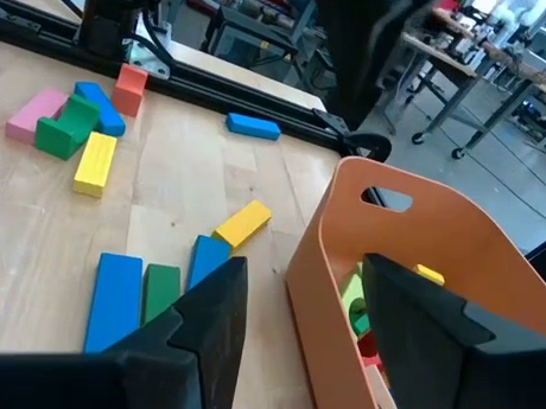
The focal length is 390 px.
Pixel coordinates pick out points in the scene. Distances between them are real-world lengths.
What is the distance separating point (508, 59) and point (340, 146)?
3145 mm

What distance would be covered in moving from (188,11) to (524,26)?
2.496m

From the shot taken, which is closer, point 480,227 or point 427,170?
point 480,227

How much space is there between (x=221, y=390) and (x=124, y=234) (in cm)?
24.7

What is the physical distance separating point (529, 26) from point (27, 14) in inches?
137.21

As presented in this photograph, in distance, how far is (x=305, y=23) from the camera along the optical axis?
277.6 centimetres

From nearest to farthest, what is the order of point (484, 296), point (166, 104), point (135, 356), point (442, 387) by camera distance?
point (135, 356), point (442, 387), point (484, 296), point (166, 104)

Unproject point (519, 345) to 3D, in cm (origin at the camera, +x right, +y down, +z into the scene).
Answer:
(3.7, 2.1, 5.9)

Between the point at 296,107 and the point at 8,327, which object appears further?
the point at 296,107

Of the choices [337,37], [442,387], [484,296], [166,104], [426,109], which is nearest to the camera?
[442,387]

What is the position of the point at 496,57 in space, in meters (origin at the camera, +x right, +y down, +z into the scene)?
(1.720, -1.133, 2.979)

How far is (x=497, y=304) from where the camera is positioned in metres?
0.337

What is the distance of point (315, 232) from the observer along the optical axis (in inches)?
11.75

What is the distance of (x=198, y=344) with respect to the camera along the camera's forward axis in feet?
0.206

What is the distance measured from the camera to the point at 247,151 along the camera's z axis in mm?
479

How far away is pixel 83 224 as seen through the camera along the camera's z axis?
291 millimetres

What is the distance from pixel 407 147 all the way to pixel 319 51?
127.2 centimetres

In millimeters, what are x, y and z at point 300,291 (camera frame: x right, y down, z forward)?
(22, 69, 307)

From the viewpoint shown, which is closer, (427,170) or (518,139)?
(427,170)

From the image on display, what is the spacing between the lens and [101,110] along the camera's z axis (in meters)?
0.372

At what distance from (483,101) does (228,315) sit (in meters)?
4.613

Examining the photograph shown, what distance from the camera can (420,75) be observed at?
3.648 meters

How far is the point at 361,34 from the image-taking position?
242 millimetres
